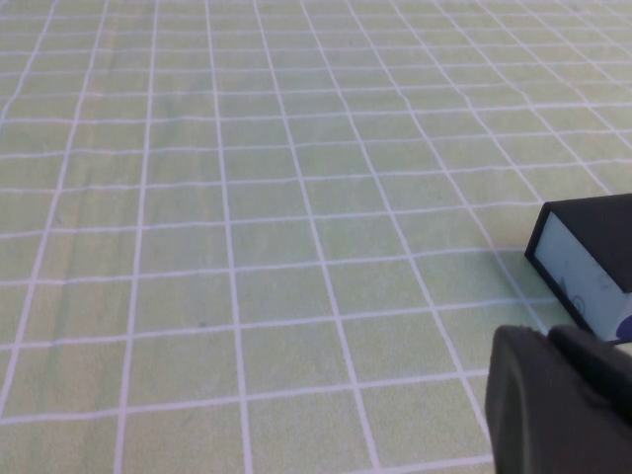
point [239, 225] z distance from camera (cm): 34.1
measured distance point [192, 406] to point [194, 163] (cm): 18.5
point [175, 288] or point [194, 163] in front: point [175, 288]
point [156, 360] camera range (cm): 26.5
